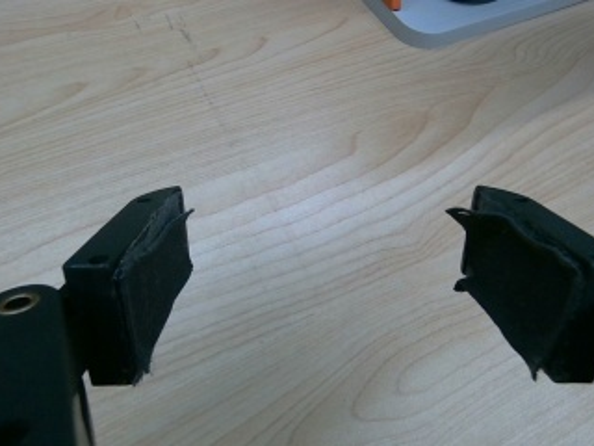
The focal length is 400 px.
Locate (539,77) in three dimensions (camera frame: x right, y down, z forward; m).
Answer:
(0.167, -0.101, 0.275)

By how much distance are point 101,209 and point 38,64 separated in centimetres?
11.5

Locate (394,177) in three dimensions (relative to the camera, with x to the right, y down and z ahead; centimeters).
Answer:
(5.4, -2.5, 22.1)

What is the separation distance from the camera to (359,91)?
0.824 feet

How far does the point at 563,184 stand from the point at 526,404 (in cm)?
12.9

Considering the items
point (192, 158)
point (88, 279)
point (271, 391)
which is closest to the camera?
point (88, 279)

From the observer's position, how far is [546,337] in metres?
0.078

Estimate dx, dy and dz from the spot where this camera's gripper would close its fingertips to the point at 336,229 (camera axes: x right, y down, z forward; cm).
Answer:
(0.9, -0.3, 9.0)

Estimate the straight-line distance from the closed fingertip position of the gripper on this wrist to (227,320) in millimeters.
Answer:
83

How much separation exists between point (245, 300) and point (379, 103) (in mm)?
148

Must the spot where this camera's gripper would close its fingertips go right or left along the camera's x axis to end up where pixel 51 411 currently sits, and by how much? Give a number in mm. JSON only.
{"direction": "left", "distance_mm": 42}

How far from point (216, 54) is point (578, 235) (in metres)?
0.234

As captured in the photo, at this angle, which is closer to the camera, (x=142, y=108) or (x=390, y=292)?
(x=390, y=292)

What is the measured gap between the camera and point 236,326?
6.87 inches

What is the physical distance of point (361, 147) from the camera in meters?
0.229

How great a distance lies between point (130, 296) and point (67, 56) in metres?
0.232

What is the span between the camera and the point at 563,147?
0.244 m

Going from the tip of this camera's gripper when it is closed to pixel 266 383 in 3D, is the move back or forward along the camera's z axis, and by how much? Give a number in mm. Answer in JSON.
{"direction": "forward", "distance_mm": 52}

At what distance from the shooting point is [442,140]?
0.238m

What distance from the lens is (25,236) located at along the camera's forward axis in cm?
18.5

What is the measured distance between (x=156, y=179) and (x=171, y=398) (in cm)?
10.7

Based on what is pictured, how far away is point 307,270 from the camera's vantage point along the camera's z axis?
0.624ft

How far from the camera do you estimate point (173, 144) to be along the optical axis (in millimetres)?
219

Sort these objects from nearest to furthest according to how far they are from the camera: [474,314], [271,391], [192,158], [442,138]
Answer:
[271,391] → [474,314] → [192,158] → [442,138]

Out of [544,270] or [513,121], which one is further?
[513,121]

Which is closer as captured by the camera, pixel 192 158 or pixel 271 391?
pixel 271 391

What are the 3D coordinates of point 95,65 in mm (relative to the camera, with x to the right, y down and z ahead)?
(-122, -95, 242)
